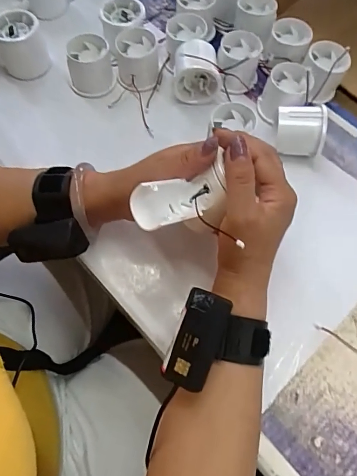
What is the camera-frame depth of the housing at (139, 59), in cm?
45.8
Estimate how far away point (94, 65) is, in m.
0.44
